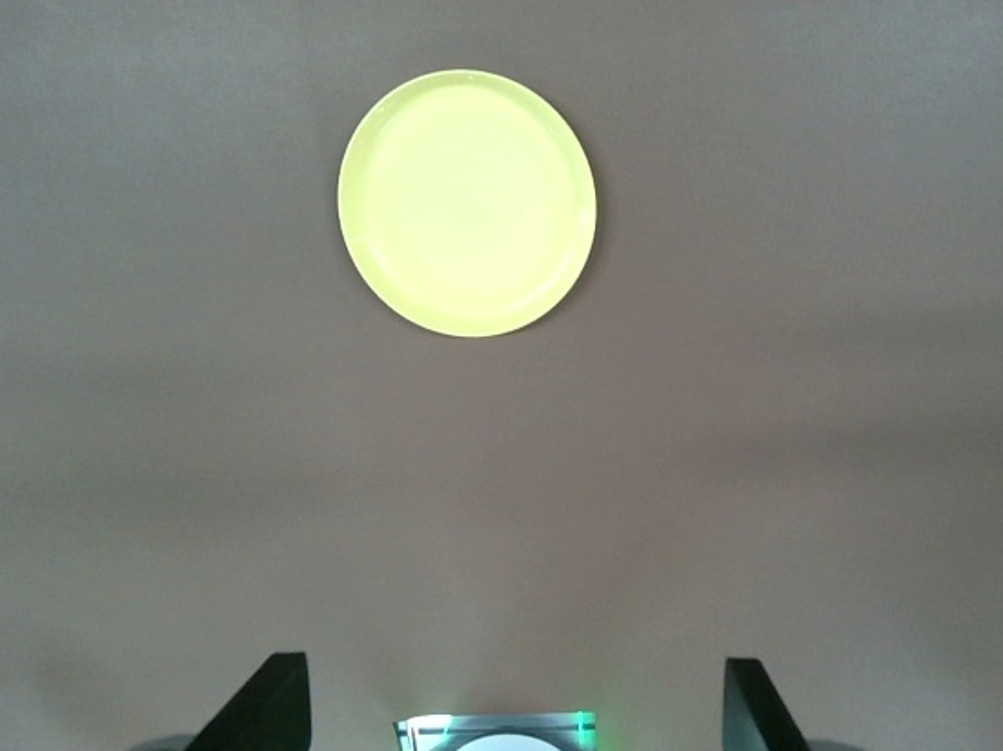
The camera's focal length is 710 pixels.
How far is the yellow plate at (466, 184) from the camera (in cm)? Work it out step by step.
True size ≈ 18.5 cm
Edges: (467, 71), (467, 335)
Size in pixels = 335 − 71 = 264 px
Depth = focal length × true size / size in pixels = 710 × 18.5 / 264 = 49.8 cm
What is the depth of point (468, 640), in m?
0.65
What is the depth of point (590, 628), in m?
0.65
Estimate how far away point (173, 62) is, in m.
0.49
